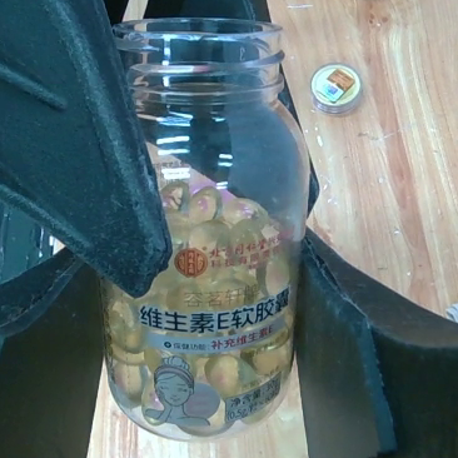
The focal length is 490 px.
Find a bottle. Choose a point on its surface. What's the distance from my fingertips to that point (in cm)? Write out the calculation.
Where the fingertips would meet: at (203, 235), depth ~ 14.9 cm
Bottle: at (198, 349), depth ~ 10.0 cm
Forward = object depth - fingertip depth = 10.0 - 14.9 = -4.9 cm
Right of the fingertips ~ 0.1 cm
Down from the fingertips ~ 1.7 cm
Total distance = sqrt(forward**2 + right**2 + down**2) = sqrt((-4.9)**2 + 0.1**2 + 1.7**2) = 5.2 cm
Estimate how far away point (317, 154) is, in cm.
37.1
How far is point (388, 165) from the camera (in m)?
0.36
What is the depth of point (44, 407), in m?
0.09
